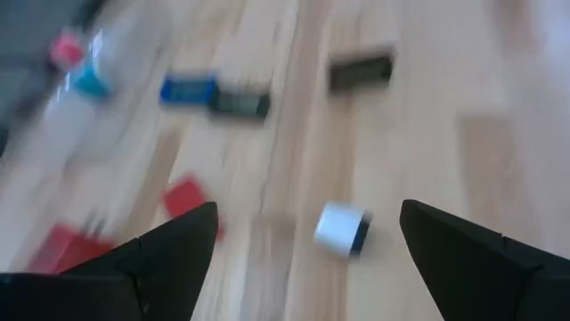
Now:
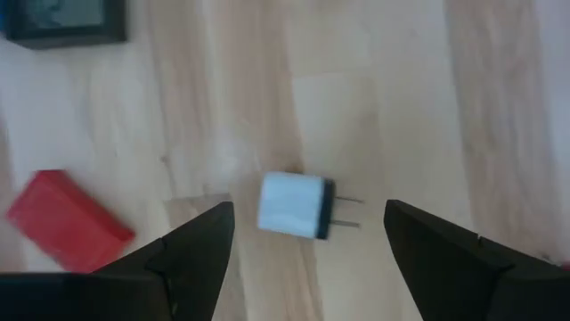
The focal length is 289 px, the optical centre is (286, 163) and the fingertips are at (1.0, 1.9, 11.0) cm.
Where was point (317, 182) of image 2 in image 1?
[359, 213]
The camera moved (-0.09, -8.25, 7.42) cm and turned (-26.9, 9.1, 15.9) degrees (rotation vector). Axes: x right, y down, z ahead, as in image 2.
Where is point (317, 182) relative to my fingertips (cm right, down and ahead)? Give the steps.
Same point in image 1: (359, 213)
Lens distortion: small
With the camera's turn undone = (359, 213) rotated by (26.9, -9.1, -15.9) degrees = (305, 60)
Disparity in y = 60 - 182 = -122 px
Pixels from centre = 60 - 163 = -103 px
Depth = (focal length * move down - pixels from centre * move ahead) / disparity = (289 * (-8.25) - (-103) * 7.42) / (-122) = (-2384.25 - (-764.26)) / (-122) = -1619.99 / (-122) = 13.3 cm
Right of the camera = (x - centre x) * depth / focal length = (317 - 286) * 13.3 / 289 = 1.4 cm
Down from the camera = (y - centre y) * depth / focal length = (182 - 163) * 13.3 / 289 = 0.9 cm
Offset = (right, down, depth) - fingertips = (1.4, 0.9, 13.3) - (1.0, 1.9, 11.0) = (0.4, -1.0, 2.3) cm
If I closed now, would that point be between the fingertips? no
